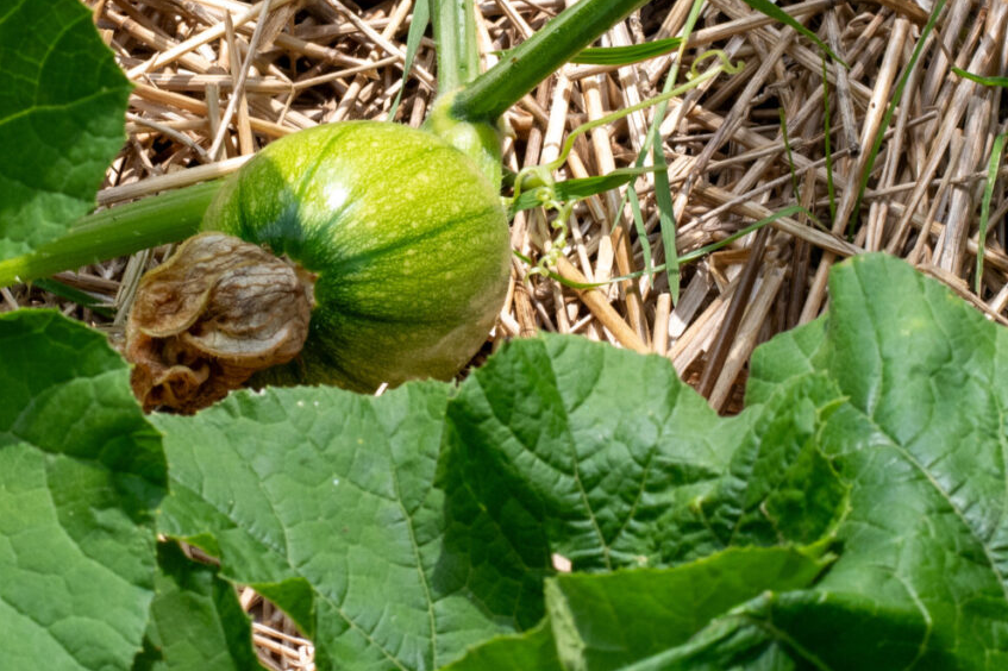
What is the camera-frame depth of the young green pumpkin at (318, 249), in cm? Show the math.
Opposite edges: (143, 278), (510, 276)
Actual span parallel to the image plane: about 12.1 cm
Apparent span = sqrt((510 - 143)^2 + (278 - 276)^2) = 367 px
Focal length: about 5040 px
Depth = focal length * actual span / apparent span = 5040 * 12.1 / 367 = 166.2 cm
